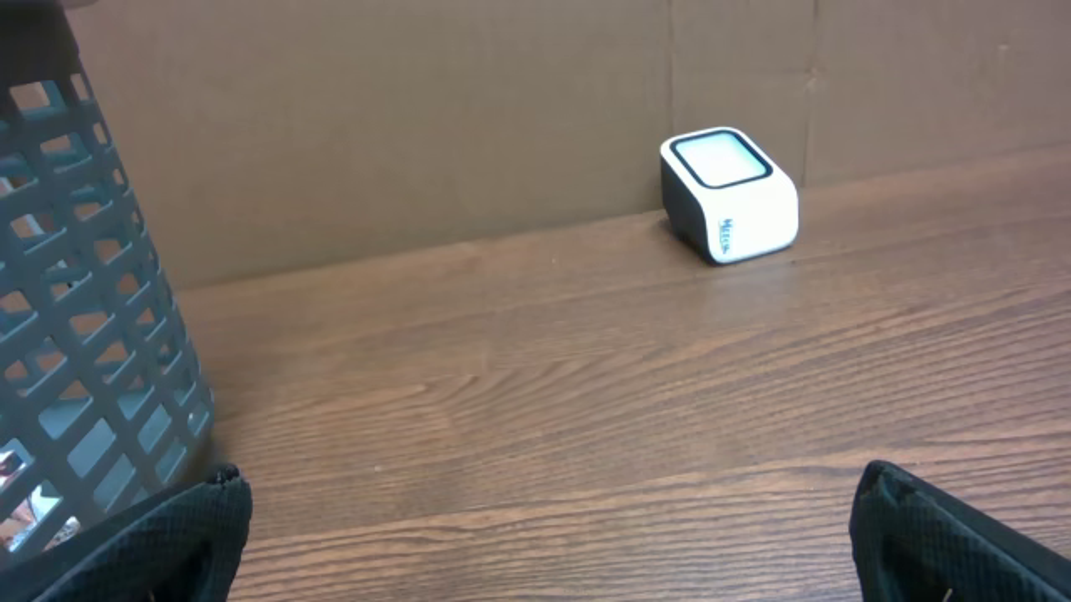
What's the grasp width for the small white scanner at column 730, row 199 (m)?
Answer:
A grasp on the small white scanner at column 730, row 199 requires a jaw opening of about 0.111 m.
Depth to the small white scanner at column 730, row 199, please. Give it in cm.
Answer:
The range from the camera to the small white scanner at column 730, row 199 is 46.5 cm.
